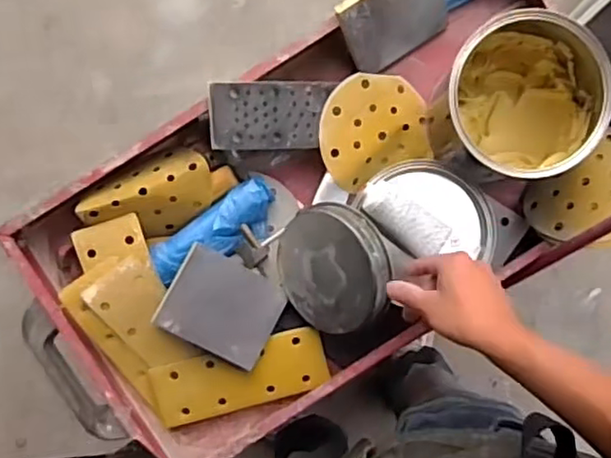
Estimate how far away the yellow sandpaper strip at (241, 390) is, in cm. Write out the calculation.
Opposite edges: (153, 401), (324, 353)
Real size ≈ 20.4 cm
Apparent size = √((324 - 153)² + (401 - 353)²) = 178 px
Focal length ≈ 630 px
Depth = focal length × real size / apparent size = 630 × 20.4 / 178 = 72.2 cm
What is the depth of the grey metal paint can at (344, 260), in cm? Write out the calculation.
Opposite edges: (334, 202), (334, 334)
Real size ≈ 14.2 cm
Apparent size = 334 - 202 = 132 px
Depth = focal length × real size / apparent size = 630 × 14.2 / 132 = 67.8 cm
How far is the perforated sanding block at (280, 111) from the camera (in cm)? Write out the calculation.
Opposite edges: (208, 88), (336, 84)
Real size ≈ 14.0 cm
Apparent size = √((336 - 208)² + (88 - 84)²) = 128 px
Depth = focal length × real size / apparent size = 630 × 14.0 / 128 = 68.9 cm
